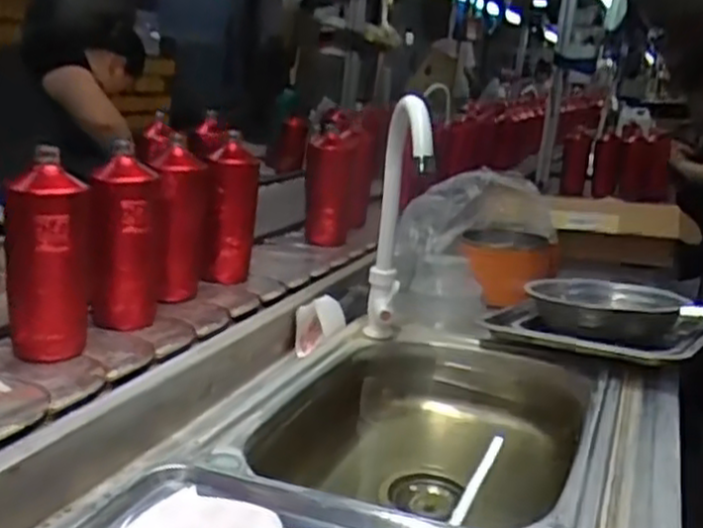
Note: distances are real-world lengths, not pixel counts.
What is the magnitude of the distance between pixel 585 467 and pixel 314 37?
175.5 centimetres

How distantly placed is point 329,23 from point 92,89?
651mm

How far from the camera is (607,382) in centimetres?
86.6

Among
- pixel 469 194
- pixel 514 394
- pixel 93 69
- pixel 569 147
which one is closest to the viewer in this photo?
pixel 514 394

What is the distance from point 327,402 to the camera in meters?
0.987

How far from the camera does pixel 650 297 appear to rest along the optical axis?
1.066 metres

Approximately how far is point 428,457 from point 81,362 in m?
0.372

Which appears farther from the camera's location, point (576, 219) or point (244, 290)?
point (576, 219)

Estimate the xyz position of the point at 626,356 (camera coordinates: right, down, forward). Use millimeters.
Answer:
(315, 105, 875)

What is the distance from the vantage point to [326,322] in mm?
998

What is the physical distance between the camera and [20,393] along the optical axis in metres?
0.713

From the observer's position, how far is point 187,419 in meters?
0.835

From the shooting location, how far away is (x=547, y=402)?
88.1cm

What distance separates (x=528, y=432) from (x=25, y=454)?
0.531 meters

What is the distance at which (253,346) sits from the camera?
2.942 ft

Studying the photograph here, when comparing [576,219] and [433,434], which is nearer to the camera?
[433,434]

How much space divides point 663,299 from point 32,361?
806 mm

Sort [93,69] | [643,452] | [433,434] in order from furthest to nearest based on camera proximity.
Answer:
[93,69] > [433,434] > [643,452]

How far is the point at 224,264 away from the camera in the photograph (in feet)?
3.540

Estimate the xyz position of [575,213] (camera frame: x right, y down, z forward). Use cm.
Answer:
(41.5, -9.3, 141.3)

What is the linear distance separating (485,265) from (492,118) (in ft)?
4.872

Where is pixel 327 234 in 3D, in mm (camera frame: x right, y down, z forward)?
(-43, -53, 1351)

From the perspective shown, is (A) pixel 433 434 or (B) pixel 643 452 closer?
(B) pixel 643 452
